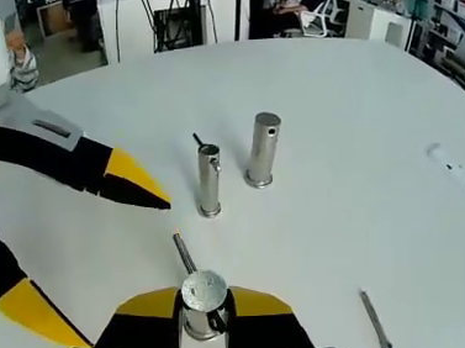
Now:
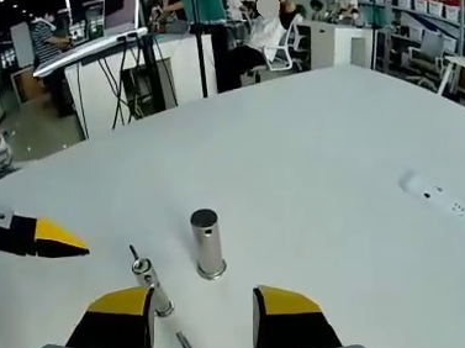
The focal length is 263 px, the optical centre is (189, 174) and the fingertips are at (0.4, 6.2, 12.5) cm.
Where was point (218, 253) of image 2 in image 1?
[270, 163]
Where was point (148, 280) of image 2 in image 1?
[213, 165]
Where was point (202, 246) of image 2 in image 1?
[260, 149]
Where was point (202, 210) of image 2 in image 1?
[266, 113]
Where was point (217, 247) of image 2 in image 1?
[272, 155]
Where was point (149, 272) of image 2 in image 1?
[216, 155]
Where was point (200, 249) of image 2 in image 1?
[255, 154]
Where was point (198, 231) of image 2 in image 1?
[260, 131]
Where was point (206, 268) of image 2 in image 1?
[254, 176]
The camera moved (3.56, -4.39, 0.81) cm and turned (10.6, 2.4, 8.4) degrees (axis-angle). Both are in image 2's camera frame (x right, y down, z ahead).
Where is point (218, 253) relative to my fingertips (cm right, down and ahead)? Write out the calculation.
Match in image 1: (270, 163)
Lens distortion: too large to triangulate
Depth by eye ≈ 20.1 cm
Right of the camera ≈ 2.3 cm
Down from the camera ≈ 6.3 cm
From the fingertips = (right, down, depth) - fingertips = (2.3, 6.3, 20.1) - (0.4, 6.2, 12.5) = (1.9, 0.1, 7.6) cm
Between the fingers? no
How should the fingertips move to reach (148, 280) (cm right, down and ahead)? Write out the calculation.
Match in image 1: (213, 165)
Lens distortion: too large to triangulate
Depth by eye ≈ 15.7 cm
Right of the camera ≈ -2.6 cm
Down from the camera ≈ 6.8 cm
From the fingertips = (right, down, depth) - fingertips = (-2.6, 6.8, 15.7) - (0.4, 6.2, 12.5) = (-3.0, 0.6, 3.2) cm
Between the fingers? no
